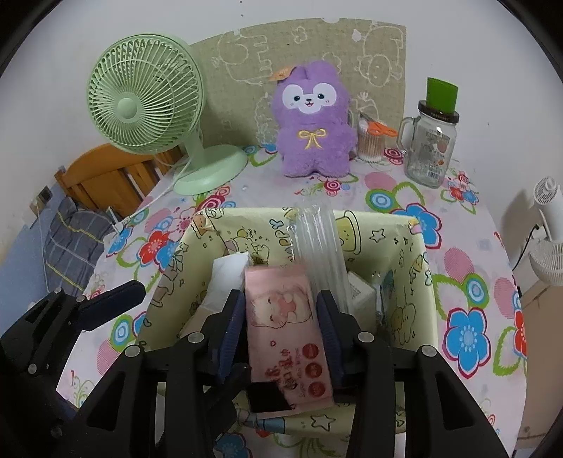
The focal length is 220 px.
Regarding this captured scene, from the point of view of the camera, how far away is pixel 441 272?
0.692 ft

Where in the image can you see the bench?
(467,268)

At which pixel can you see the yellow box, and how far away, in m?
[411,253], 0.142 m

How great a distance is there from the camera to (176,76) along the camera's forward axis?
0.644 feet

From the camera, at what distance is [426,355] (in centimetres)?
5.9

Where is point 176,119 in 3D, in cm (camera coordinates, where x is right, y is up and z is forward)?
(-14.8, 17.6, 25.1)

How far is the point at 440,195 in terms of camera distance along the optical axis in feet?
0.955

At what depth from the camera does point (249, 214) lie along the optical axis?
181 mm

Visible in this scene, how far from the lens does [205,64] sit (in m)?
0.329

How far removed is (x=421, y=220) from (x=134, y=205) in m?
0.915

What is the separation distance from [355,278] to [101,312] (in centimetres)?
17.2

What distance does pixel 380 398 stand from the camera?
4.6cm

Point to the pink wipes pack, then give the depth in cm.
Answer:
(281, 317), 11.3 cm

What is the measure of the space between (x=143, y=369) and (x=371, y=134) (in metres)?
0.376

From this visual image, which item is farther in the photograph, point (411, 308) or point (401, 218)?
point (401, 218)

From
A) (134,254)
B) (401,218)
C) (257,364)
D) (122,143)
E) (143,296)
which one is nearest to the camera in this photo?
(257,364)

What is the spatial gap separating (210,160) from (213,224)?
0.920ft

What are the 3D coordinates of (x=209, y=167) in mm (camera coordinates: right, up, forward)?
(-140, 146, 399)

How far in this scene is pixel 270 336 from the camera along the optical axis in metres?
0.108

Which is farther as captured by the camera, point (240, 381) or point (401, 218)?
point (401, 218)

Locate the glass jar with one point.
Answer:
(428, 155)
